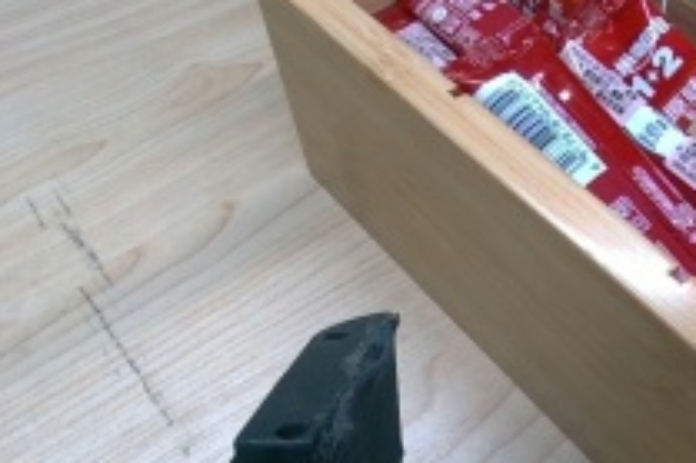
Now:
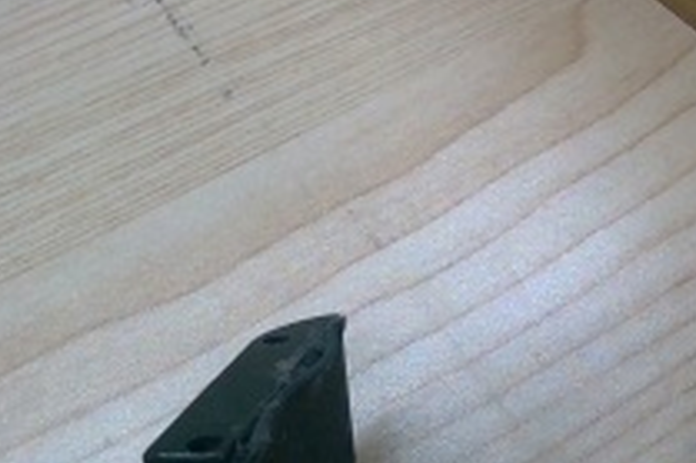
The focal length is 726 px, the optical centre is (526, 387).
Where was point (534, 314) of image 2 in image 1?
out of view
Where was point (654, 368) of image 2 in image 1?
out of view
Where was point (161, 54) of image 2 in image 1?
[139, 418]
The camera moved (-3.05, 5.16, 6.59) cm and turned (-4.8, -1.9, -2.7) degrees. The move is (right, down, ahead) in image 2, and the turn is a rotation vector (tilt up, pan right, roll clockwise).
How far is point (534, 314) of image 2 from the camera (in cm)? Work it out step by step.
In image 1: out of view, so can't triangulate
Estimated depth ≈ 11.5 cm
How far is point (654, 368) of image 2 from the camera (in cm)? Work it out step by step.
In image 1: out of view, so can't triangulate
Estimated depth ≈ 11.1 cm
